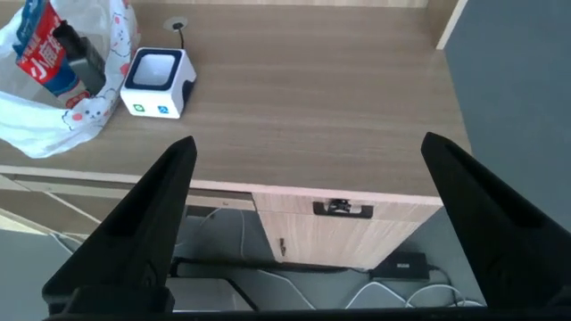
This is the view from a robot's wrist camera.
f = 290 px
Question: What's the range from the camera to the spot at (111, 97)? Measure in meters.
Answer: 0.49 m

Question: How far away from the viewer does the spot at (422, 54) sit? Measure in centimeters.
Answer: 60 cm

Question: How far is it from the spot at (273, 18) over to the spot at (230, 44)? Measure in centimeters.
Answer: 13 cm

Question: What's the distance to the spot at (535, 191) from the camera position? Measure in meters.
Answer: 1.25 m

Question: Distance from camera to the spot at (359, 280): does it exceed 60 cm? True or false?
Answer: true

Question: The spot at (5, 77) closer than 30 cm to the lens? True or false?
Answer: false

